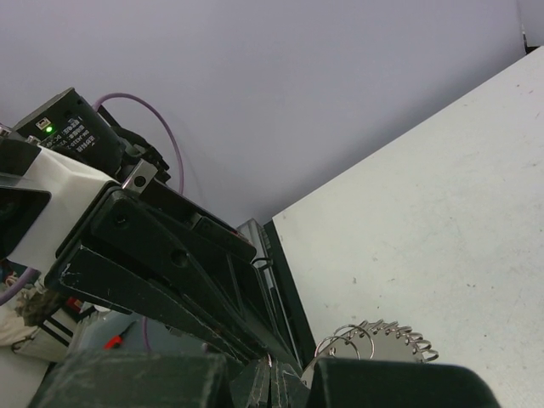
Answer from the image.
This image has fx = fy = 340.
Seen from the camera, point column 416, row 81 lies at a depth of 0.740 metres.
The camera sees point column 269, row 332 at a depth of 0.169 metres.
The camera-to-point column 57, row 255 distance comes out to 0.155 metres.
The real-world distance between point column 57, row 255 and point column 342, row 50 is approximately 0.672 metres.
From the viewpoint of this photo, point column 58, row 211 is 0.153 metres away.
